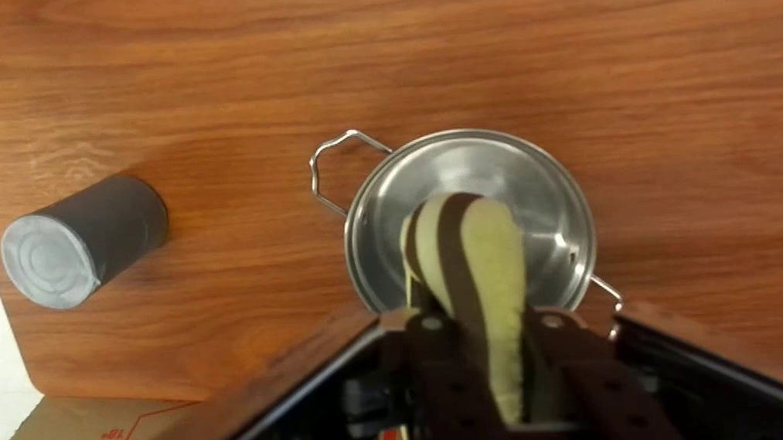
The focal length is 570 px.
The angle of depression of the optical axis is 69 degrees.
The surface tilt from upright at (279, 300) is 90 degrees.
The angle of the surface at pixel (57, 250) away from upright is 85 degrees.
